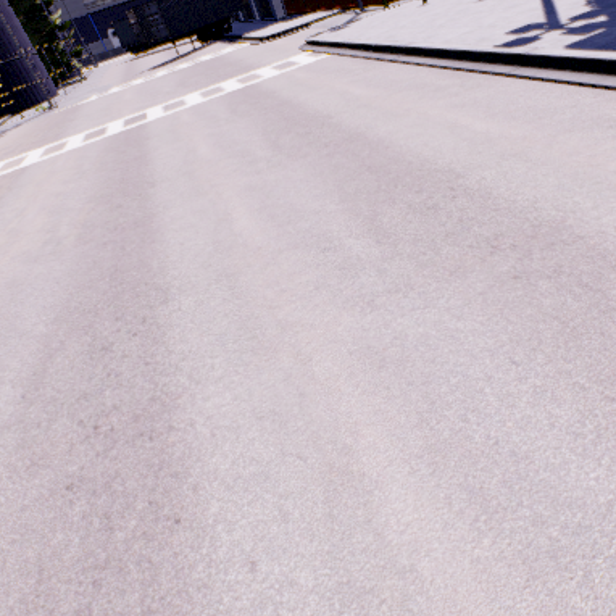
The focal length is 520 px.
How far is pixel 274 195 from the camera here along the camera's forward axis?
7.58 meters

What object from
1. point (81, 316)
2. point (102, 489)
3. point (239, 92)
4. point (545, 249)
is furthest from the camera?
point (239, 92)

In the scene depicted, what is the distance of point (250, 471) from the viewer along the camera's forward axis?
3.40 m

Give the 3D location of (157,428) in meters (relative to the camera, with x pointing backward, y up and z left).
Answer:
(-4.08, -0.92, 1.14)

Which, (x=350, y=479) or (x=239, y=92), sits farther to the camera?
(x=239, y=92)

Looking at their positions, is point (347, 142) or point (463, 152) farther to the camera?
point (347, 142)

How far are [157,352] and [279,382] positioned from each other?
154 cm

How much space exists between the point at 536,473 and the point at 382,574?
3.18 ft

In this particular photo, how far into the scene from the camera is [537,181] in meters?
5.41

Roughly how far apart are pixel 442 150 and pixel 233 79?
1482 centimetres

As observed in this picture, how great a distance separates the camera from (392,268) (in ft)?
16.0

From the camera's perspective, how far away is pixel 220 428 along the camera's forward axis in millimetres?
3845

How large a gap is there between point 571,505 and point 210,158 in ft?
31.4

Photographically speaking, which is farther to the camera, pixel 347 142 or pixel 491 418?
pixel 347 142

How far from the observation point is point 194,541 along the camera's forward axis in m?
3.11

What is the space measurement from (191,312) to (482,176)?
3.67m

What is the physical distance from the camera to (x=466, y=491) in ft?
9.08

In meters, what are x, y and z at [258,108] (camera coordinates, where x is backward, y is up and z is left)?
(-13.40, 5.16, 1.23)

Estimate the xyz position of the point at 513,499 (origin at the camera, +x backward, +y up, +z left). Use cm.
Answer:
(-264, -100, -108)

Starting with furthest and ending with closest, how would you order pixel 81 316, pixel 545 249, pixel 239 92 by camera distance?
pixel 239 92
pixel 81 316
pixel 545 249

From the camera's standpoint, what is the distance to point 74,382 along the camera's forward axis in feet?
16.5

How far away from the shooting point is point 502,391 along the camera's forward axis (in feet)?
10.6

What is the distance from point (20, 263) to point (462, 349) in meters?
7.56
